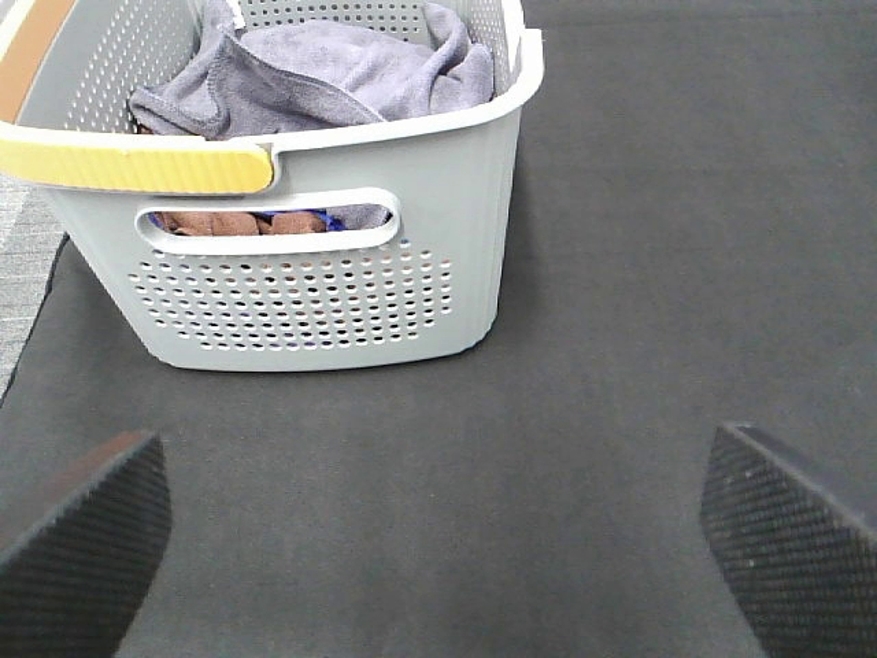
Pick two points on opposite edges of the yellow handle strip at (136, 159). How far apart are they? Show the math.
True size ~ 2.4 cm
Endpoints: (134, 191), (138, 136)
Apparent size = sqrt((138 - 134)**2 + (191 - 136)**2) = 55 px
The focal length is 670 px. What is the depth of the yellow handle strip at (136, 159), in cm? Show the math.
Distance = focal length * true size / apparent size = 670 * 2.4 / 55 = 29.2 cm
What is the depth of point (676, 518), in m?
0.365
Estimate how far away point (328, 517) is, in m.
0.372
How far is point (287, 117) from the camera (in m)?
0.462
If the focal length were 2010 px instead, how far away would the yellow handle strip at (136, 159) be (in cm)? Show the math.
Distance = focal length * true size / apparent size = 2010 * 2.4 / 55 = 87.7 cm
